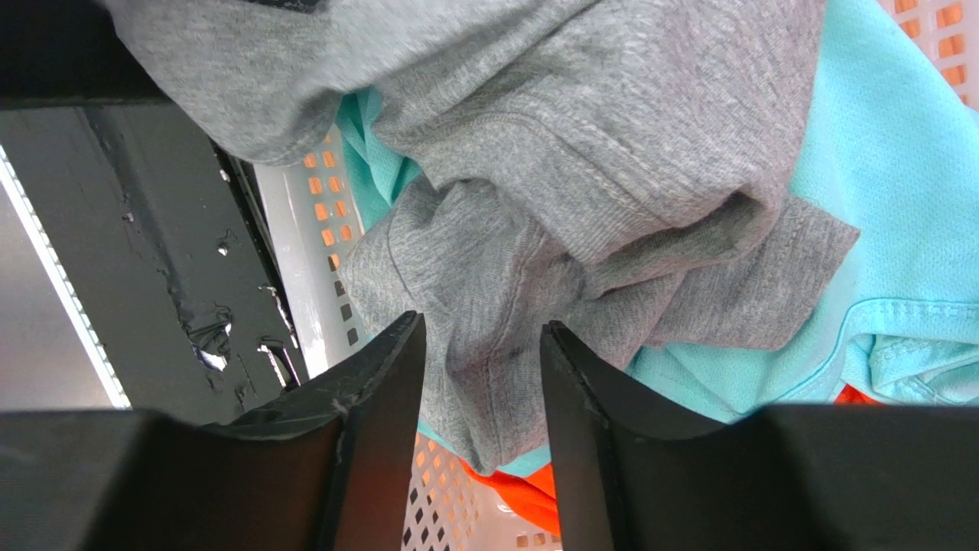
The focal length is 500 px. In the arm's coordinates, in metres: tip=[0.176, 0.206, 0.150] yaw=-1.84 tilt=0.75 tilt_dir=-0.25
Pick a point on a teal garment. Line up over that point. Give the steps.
Teal garment: at (382, 171)
Where the gripper would land: (481, 330)
Offset right in the picture ≈ -0.038 m
Offset up in the picture ≈ 0.051 m
Picture right, in the arm's axes = (cos(yaw), sin(yaw)) = (cos(-1.84), sin(-1.84)) = (-0.266, -0.964)
Picture up, in the arm's axes = (-sin(yaw), cos(yaw)) = (0.964, -0.266)
Move = offset right × picture right + offset up × picture up = -0.038 × (-0.266, -0.964) + 0.051 × (0.964, -0.266) = (0.059, 0.023) m
New position = tip + move = (0.176, 0.206) + (0.059, 0.023) = (0.235, 0.229) m
Length of the move = √(0.059² + 0.023²) = 0.063 m
Lined up to begin with (within 0.02 m)? 0.063 ≥ 0.02, so no
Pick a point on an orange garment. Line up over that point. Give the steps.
Orange garment: at (528, 494)
Where the gripper would land: (481, 330)
Offset right in the picture ≈ 0.021 m
Offset up in the picture ≈ -0.118 m
Picture right, in the arm's axes = (cos(yaw), sin(yaw)) = (cos(-1.84), sin(-1.84)) = (-0.266, -0.964)
Picture up, in the arm's axes = (-sin(yaw), cos(yaw)) = (0.964, -0.266)
Move = offset right × picture right + offset up × picture up = 0.021 × (-0.266, -0.964) + (-0.118) × (0.964, -0.266) = (-0.119, 0.011) m
New position = tip + move = (0.176, 0.206) + (-0.119, 0.011) = (0.057, 0.217) m
Length of the move = √((-0.119)² + 0.011²) = 0.120 m
Lined up to begin with (within 0.02 m)? 0.120 ≥ 0.02, so no
